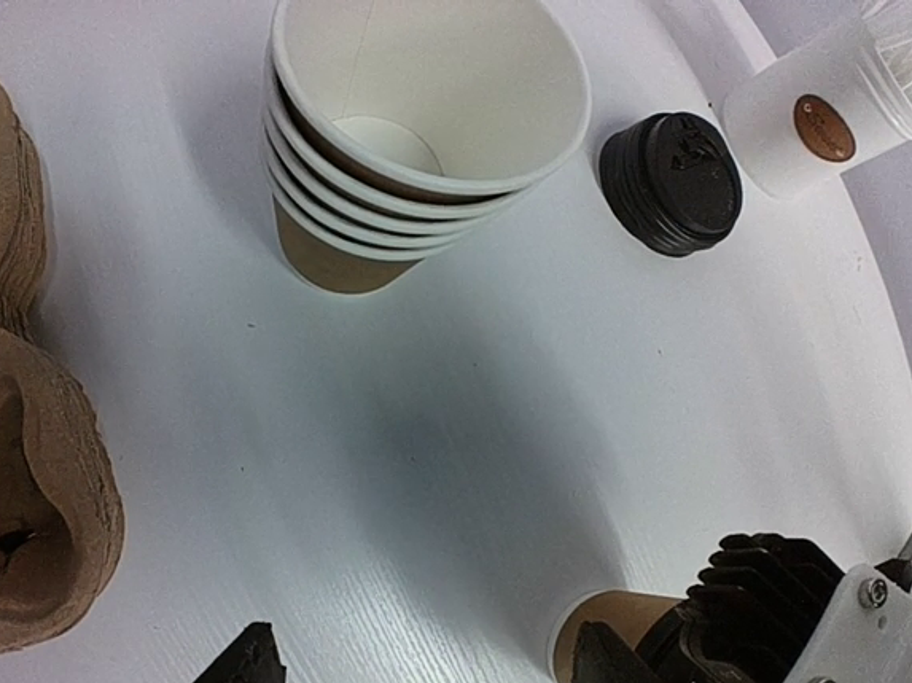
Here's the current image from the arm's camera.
Decreasing the gripper's distance from the brown pulp cup carrier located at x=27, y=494 requires a lateral move to the left.
If the brown pulp cup carrier were picked up and set down at the black lid, it would have traveled across the image to the right.
In image terms, the vertical direction the brown pulp cup carrier must move to reach the black lid is up.
Pushing the black lid to the brown pulp cup carrier moves it, in depth from the camera, closer
